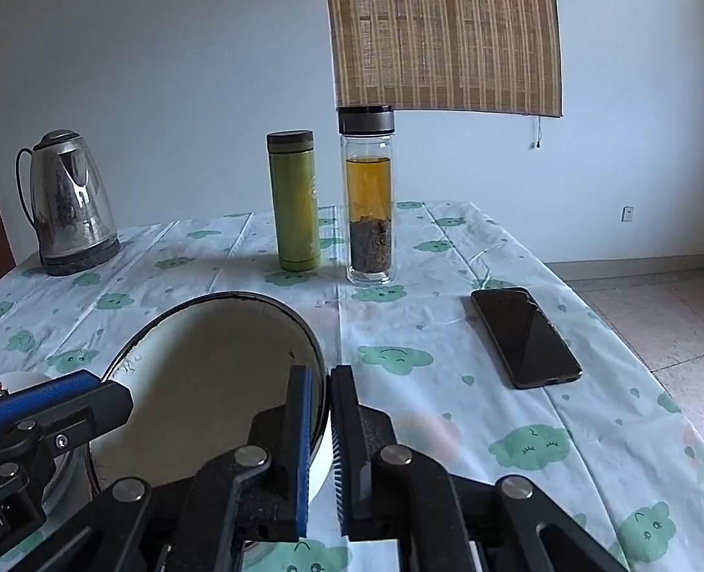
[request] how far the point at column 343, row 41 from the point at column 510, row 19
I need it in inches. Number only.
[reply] 33.1
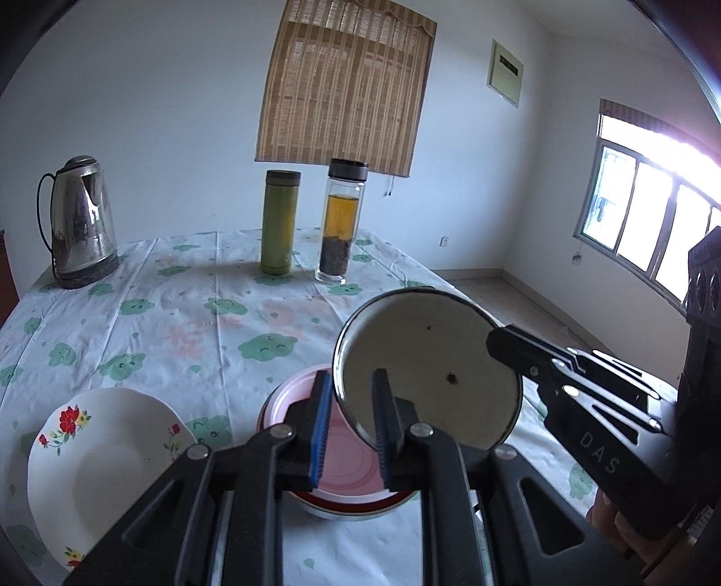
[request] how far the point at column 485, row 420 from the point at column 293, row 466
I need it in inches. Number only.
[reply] 4.7
